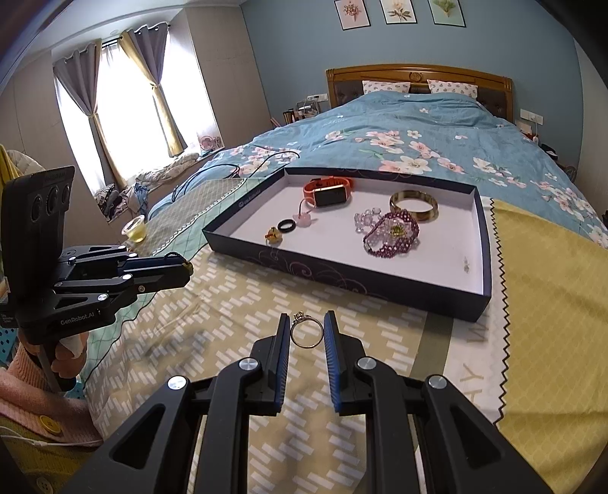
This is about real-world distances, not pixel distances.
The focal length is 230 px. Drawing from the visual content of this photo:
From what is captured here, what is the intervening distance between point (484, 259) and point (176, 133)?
9.041 ft

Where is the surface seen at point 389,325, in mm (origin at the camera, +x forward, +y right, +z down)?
(164, 63, 47)

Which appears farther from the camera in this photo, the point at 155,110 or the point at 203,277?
the point at 155,110

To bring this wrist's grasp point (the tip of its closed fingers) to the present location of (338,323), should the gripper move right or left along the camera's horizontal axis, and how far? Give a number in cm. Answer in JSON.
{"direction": "right", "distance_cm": 2.5}

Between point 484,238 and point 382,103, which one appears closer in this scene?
point 484,238

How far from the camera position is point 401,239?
0.215 meters

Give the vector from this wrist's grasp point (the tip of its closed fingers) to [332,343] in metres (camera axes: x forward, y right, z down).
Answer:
(-0.033, 0.011, -0.002)

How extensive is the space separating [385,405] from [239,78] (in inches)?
120.33

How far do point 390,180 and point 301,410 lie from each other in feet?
0.954

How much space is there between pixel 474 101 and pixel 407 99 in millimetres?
559

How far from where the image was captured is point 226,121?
213.9cm

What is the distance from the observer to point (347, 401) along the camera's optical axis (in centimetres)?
6.7

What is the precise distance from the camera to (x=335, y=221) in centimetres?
27.5

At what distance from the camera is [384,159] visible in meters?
0.530

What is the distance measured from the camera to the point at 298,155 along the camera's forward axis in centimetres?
87.6

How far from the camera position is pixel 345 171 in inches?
12.71

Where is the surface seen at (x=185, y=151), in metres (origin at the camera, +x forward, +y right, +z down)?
(2.123, -1.321, -1.235)

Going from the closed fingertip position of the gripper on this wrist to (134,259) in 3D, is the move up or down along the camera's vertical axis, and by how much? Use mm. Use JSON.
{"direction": "up", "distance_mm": 39}

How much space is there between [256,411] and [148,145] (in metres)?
2.746

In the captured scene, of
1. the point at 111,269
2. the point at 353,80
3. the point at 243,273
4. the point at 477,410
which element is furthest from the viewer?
the point at 353,80

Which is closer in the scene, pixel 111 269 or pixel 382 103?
pixel 111 269

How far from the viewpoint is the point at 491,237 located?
20.2 cm

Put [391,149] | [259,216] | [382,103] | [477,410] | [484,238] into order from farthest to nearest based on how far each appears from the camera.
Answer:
[382,103] → [391,149] → [259,216] → [484,238] → [477,410]

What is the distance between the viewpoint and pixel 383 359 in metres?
0.145

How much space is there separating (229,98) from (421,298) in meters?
2.823

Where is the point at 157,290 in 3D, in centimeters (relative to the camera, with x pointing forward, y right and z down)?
(14.8, -11.0, 2.1)

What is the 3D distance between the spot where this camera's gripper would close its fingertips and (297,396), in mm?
54
